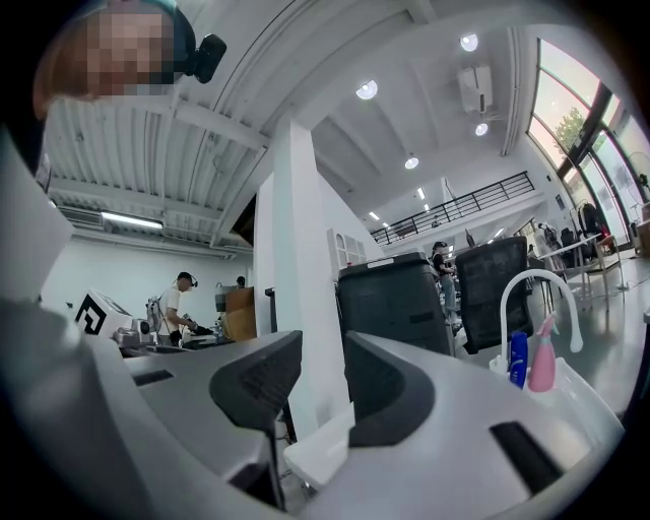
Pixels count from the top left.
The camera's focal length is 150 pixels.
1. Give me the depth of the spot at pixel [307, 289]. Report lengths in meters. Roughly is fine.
0.7m.
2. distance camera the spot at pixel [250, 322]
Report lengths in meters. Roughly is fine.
1.4m.
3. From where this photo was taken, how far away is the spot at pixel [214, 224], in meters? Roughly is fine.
2.7m.
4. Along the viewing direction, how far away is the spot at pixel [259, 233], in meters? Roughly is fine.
1.7m.
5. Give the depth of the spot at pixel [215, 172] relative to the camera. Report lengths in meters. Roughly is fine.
1.6m.
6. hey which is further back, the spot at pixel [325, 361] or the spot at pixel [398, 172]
The spot at pixel [398, 172].
